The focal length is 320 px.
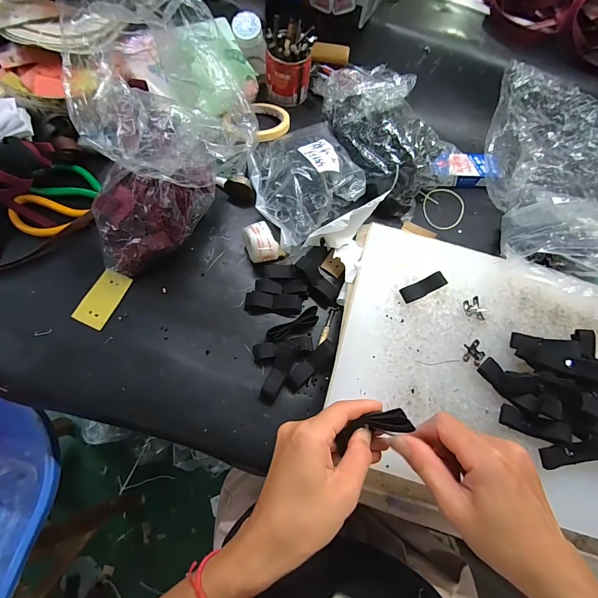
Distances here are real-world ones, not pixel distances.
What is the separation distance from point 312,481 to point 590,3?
0.765 m

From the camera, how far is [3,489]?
1.709ft

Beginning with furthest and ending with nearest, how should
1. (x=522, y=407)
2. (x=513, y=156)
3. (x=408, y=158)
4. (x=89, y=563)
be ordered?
(x=89, y=563), (x=513, y=156), (x=408, y=158), (x=522, y=407)

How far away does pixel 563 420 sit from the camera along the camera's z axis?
12.10 inches

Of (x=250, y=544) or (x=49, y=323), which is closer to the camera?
(x=250, y=544)

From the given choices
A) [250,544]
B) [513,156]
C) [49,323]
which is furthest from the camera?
[513,156]

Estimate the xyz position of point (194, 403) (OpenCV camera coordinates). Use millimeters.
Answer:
(-111, 111, 343)

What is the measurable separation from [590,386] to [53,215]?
24.39 inches

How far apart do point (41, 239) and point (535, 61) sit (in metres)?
0.722

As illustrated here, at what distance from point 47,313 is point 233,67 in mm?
384

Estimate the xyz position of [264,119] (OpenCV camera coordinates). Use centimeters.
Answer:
(-5.2, -27.3, 49.1)

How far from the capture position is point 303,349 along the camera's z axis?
14.12 inches

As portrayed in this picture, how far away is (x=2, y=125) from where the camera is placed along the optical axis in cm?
34.5

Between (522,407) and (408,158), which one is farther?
(408,158)

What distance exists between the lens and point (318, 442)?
222 mm

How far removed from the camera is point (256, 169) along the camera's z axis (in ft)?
1.375

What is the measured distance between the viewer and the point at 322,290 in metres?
0.385

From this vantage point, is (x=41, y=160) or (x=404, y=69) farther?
(x=404, y=69)

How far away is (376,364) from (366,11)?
1.583 feet

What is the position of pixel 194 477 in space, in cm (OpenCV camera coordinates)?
(-29.7, 50.7, 91.7)

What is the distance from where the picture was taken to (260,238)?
0.372 metres

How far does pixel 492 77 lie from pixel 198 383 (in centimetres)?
59.1

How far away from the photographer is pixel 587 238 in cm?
31.4
